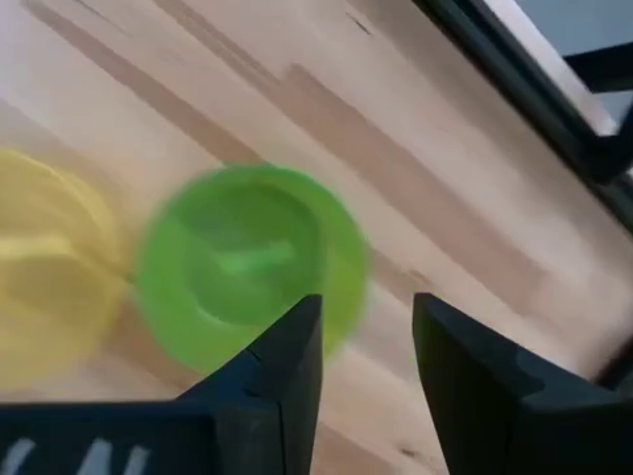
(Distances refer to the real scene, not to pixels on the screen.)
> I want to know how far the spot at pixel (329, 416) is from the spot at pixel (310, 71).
232 mm
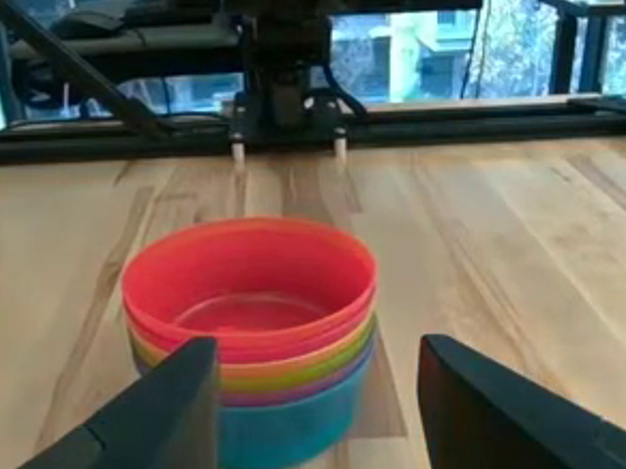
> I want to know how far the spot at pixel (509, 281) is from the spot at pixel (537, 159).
271 mm
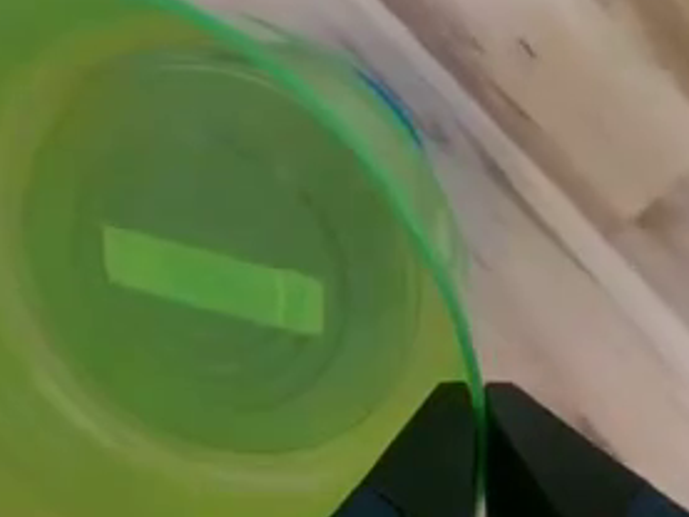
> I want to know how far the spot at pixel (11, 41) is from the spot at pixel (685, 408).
210 mm
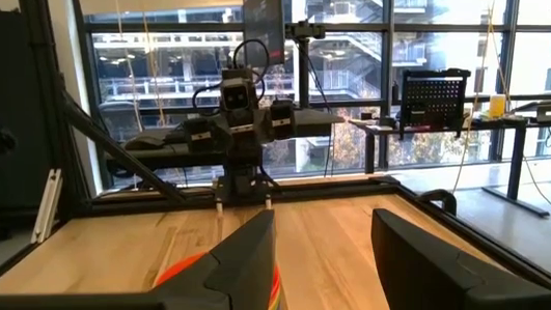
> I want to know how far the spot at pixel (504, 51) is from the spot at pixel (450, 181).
1755 mm
